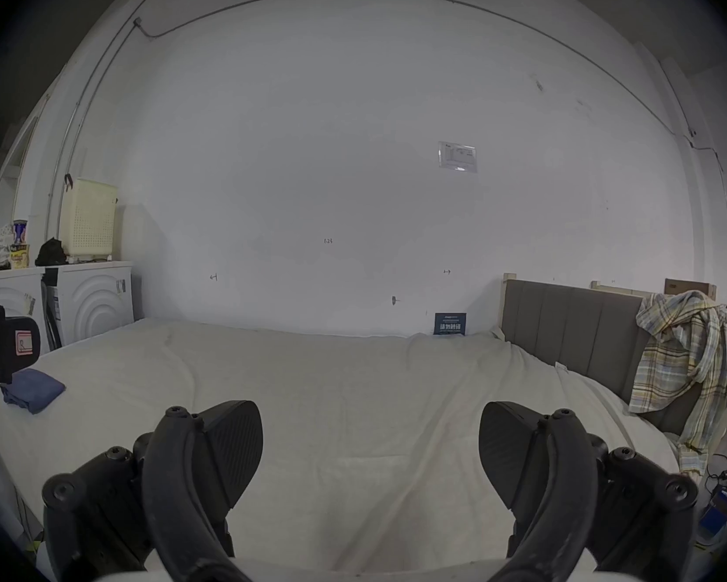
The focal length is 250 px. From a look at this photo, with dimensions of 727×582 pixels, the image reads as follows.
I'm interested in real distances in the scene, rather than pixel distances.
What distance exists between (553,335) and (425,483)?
75.1 centimetres

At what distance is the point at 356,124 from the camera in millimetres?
1148

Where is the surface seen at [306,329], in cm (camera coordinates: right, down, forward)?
(-29.1, 19.9, 124.8)

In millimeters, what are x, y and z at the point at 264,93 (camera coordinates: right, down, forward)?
(-602, -1183, 1111)

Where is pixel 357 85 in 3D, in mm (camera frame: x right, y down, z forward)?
(-41, -1179, 1116)

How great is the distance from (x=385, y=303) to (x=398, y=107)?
1093mm

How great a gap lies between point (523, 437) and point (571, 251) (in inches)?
69.31

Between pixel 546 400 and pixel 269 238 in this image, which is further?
pixel 269 238

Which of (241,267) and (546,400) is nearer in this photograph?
(546,400)

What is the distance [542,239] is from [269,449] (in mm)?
1619

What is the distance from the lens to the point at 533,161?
116.9 centimetres

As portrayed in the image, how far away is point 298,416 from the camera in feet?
1.661

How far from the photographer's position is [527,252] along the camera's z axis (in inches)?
48.28

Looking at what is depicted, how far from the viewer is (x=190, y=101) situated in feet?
3.594

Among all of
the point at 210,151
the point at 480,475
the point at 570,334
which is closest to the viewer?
the point at 480,475

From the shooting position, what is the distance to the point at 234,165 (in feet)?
3.817

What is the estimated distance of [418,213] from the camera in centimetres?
120.4

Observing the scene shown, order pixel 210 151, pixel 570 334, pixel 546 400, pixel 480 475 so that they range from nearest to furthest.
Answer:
pixel 480 475 < pixel 546 400 < pixel 570 334 < pixel 210 151

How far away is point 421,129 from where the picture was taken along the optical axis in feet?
3.784

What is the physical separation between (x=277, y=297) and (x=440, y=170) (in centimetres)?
108.7

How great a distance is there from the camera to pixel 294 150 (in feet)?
3.810

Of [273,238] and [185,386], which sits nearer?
[185,386]

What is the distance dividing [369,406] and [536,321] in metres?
0.771
